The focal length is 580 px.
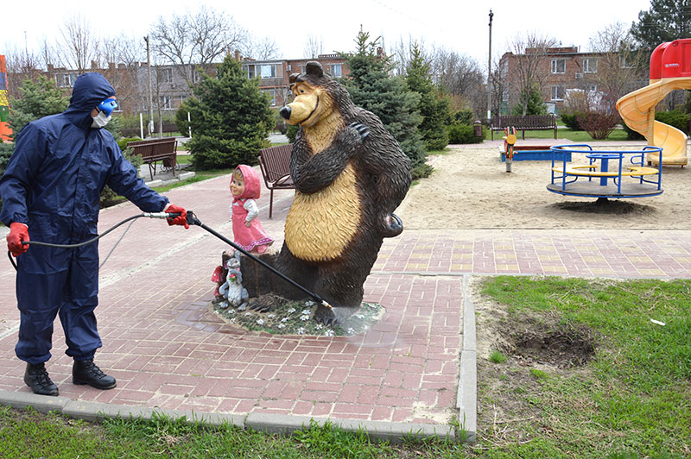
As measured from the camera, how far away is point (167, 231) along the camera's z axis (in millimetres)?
9180

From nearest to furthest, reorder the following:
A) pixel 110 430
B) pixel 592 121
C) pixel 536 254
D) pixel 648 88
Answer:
1. pixel 110 430
2. pixel 536 254
3. pixel 648 88
4. pixel 592 121

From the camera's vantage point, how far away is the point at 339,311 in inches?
188

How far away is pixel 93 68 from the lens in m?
26.4

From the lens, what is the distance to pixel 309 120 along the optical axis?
4.50 metres

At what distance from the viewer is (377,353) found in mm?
4230

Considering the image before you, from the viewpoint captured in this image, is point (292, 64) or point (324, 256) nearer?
point (324, 256)

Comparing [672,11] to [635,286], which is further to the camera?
[672,11]

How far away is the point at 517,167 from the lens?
16.2 meters

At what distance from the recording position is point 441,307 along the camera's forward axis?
17.0ft

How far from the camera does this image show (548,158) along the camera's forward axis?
17.6 metres

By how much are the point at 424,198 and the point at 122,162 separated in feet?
26.5

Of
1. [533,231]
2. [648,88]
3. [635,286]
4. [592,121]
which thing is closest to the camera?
[635,286]

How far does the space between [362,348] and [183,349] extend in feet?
4.45

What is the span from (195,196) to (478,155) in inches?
433

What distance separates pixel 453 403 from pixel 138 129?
41089 mm

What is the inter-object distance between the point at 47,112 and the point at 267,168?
4.14m

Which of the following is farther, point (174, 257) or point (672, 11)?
point (672, 11)

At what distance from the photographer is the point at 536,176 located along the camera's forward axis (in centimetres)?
1430

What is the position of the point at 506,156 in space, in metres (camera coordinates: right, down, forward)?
(4.40, -1.99, 15.73)

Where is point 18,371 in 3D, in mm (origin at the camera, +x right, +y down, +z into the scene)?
(-2337, 1016, 4117)

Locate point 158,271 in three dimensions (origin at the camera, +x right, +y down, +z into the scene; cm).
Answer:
(-220, 49, 677)

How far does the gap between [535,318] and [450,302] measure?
2.62ft
